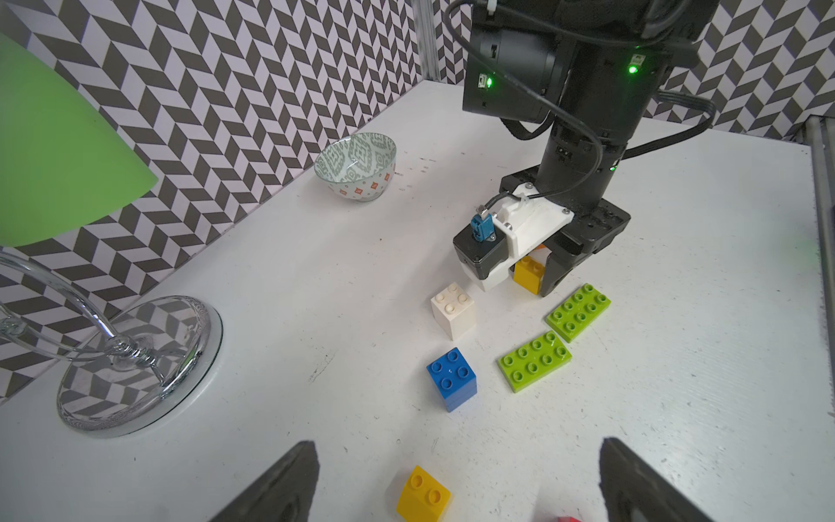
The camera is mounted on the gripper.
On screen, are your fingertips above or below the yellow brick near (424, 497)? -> Above.
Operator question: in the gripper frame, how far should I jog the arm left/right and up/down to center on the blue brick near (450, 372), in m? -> 0.009 to the right, then 0.087 down
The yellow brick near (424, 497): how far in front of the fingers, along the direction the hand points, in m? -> 0.059
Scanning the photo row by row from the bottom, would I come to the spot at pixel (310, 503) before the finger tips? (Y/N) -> Y.
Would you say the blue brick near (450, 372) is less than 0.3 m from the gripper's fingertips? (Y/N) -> Y.
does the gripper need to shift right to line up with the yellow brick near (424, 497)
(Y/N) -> N.
